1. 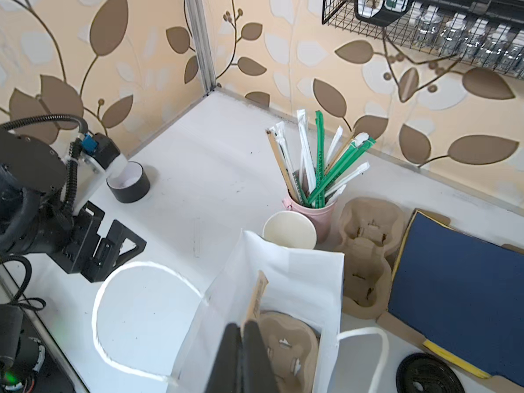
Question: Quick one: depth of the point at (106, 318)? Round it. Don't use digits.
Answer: Fifty-four centimetres.

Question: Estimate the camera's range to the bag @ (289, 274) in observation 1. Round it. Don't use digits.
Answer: Thirty-five centimetres.

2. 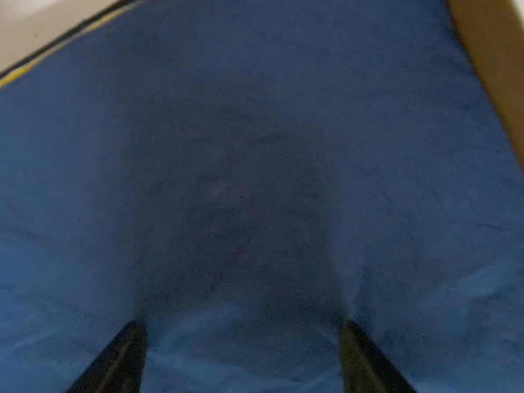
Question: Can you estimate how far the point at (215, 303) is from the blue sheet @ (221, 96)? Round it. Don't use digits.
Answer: Six centimetres.

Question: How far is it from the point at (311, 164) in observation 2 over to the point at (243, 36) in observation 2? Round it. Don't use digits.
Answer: Four centimetres.

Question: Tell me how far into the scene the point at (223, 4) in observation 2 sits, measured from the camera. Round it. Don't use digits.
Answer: Eight centimetres.

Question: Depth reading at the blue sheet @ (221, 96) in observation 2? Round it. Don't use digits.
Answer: Eight centimetres.

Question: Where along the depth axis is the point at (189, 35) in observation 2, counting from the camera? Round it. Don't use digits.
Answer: Eight centimetres.

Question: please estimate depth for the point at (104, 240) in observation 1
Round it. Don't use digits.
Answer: Thirty-five centimetres.

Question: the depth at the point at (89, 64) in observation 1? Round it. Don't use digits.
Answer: Sixty-five centimetres.

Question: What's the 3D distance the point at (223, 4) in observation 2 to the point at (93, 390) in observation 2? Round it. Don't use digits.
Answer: Nine centimetres.

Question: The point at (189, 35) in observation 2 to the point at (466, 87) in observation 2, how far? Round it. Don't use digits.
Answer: Eight centimetres.

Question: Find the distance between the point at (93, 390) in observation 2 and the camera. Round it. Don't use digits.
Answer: Seven centimetres.

